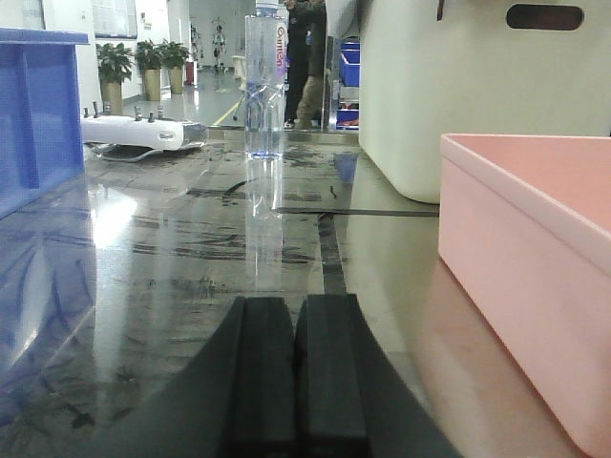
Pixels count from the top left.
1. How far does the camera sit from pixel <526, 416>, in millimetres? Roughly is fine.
The distance between the lens and pixel <526, 416> is 226 mm.
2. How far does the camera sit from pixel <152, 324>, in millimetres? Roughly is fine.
The z-distance from the camera to pixel <152, 324> is 286 mm.
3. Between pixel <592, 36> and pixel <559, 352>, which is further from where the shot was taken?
Between pixel <559, 352> and pixel <592, 36>, the greater distance from the camera belongs to pixel <592, 36>.
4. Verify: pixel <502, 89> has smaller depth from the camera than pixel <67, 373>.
No
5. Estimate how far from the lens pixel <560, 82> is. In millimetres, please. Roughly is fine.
Along the camera's viewing axis, pixel <560, 82> is 467 mm out.
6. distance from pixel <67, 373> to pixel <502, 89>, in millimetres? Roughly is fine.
A string stretched from pixel <67, 373> to pixel <502, 89> would measure 440 mm.
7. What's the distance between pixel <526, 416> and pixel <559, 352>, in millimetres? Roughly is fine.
Measured in 3D, the distance from pixel <526, 416> to pixel <559, 352> is 36 mm.
